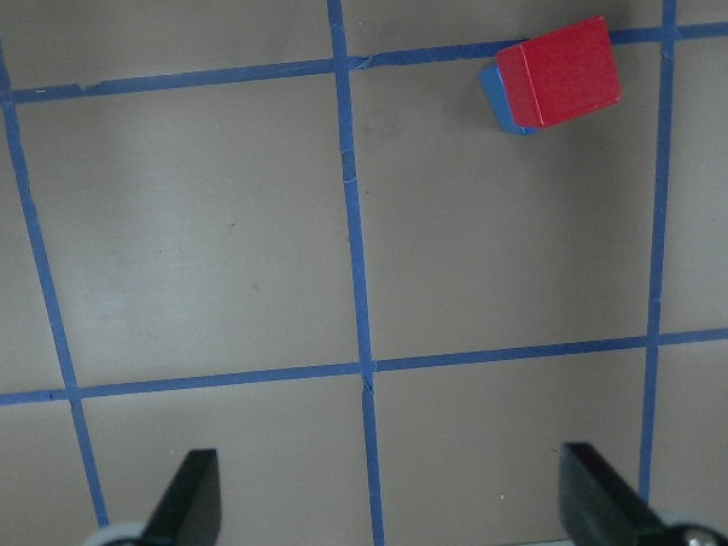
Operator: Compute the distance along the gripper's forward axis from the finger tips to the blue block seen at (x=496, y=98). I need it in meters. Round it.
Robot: 0.25 m.
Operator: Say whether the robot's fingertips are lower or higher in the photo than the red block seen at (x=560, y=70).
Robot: Lower.
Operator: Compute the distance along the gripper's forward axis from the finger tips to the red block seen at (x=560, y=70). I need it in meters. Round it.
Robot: 0.18 m.
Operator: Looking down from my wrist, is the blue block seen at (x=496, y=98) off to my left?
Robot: No.
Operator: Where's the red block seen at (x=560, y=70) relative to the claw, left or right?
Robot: Right.
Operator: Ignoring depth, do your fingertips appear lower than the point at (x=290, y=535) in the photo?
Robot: No.
